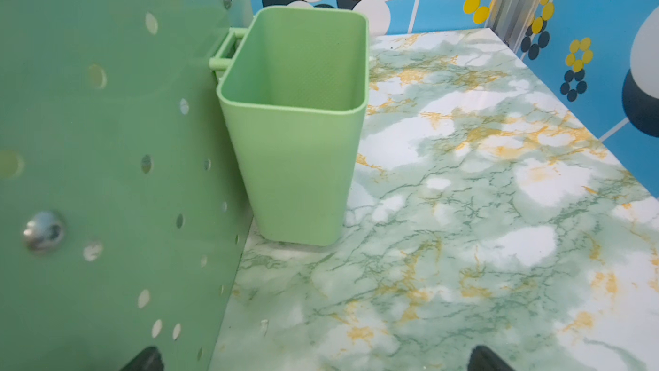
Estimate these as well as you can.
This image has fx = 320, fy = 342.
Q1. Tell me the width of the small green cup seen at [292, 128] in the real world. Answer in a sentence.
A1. The span of the small green cup seen at [292, 128] from edge to edge is 5.7cm.

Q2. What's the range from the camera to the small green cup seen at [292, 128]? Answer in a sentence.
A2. Along the camera's viewing axis, the small green cup seen at [292, 128] is 13.0cm out.

